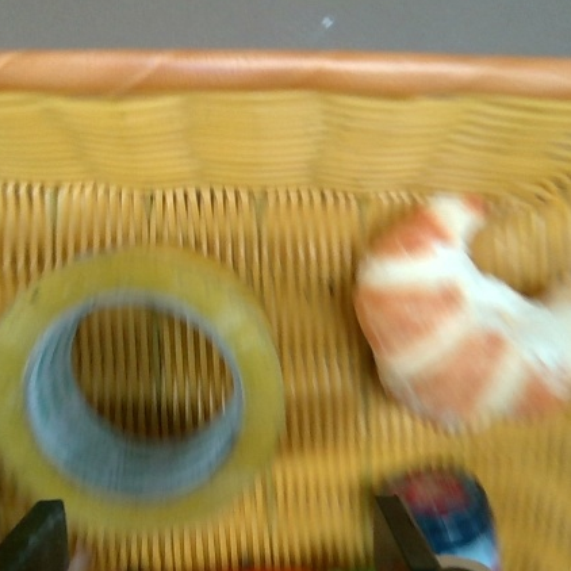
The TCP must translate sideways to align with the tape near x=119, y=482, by 4.2 cm to the left.
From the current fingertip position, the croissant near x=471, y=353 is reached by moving 8.9 cm to the right, 4.2 cm up and 3.0 cm forward.
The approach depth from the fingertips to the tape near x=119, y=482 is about 4.0 cm.
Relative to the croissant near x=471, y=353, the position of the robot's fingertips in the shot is lower.
